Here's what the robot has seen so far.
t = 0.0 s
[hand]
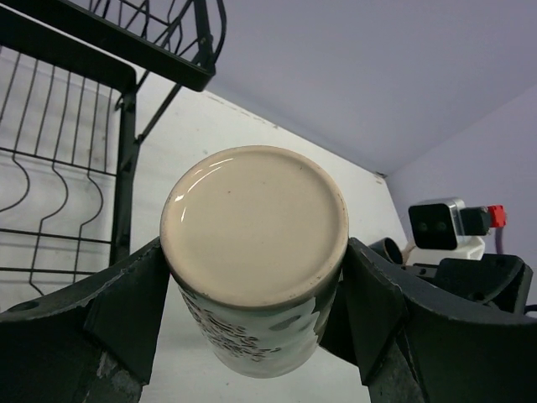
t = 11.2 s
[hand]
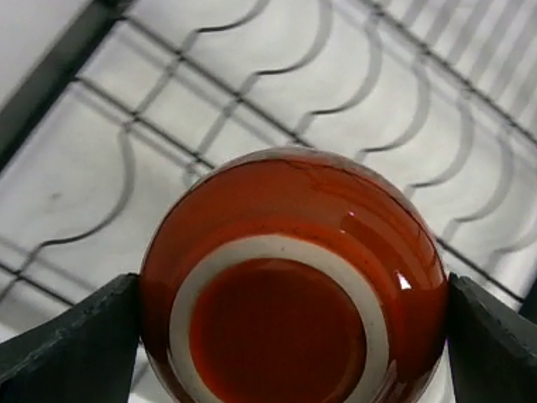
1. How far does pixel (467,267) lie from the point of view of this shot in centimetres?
33.6
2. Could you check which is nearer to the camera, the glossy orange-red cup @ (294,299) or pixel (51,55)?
glossy orange-red cup @ (294,299)
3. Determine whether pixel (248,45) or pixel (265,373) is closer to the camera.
pixel (265,373)
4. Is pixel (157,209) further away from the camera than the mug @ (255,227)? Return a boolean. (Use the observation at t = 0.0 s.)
true
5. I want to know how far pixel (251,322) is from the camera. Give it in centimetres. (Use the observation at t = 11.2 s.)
12.6
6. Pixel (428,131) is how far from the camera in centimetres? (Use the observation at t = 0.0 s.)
90.5
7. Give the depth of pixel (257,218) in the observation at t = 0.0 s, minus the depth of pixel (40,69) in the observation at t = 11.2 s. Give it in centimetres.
-14.7
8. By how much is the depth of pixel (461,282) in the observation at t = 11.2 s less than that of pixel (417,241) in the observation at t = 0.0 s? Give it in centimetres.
15.7
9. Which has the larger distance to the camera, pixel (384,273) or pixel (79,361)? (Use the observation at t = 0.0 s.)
pixel (384,273)
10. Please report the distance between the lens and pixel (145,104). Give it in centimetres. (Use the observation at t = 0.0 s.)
51.8
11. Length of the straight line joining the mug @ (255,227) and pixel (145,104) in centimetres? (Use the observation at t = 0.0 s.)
47.1
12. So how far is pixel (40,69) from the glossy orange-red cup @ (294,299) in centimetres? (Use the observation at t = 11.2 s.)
20.7
